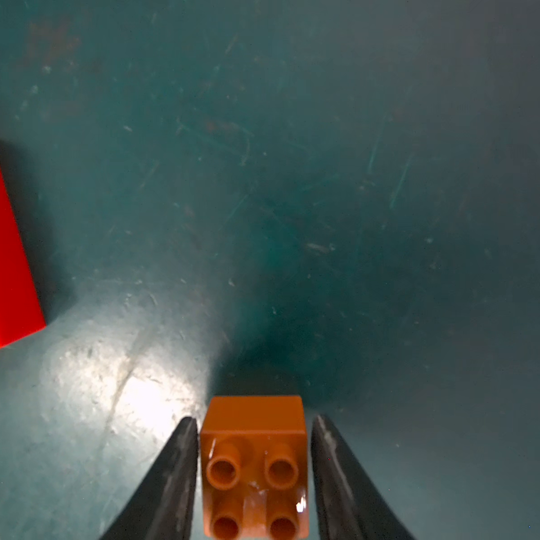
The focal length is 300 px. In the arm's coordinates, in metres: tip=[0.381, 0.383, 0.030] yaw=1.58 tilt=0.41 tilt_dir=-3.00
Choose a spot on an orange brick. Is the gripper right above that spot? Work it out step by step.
Orange brick: pixel (253, 432)
Going straight down, the gripper lands at: (243, 439)
Gap right in the image ≈ 0.003 m
Gap up in the image ≈ 0.010 m
Image right, in the arm's axes = (cos(yaw), sin(yaw)) = (cos(1.58), sin(1.58)) = (-0.009, 1.000)
Image up, in the arm's axes = (-sin(yaw), cos(yaw)) = (-1.000, -0.009)
Move = gap right × image right + gap up × image up = 0.003 × (-0.009, 1.000) + 0.010 × (-1.000, -0.009) = (-0.010, 0.003) m
New position = tip + move = (0.381, 0.383) + (-0.010, 0.003) = (0.371, 0.386) m
Length of the move = √((-0.010)² + 0.003²) = 0.010 m
Lined up (within 0.02 m)? 0.010 < 0.02, so yes
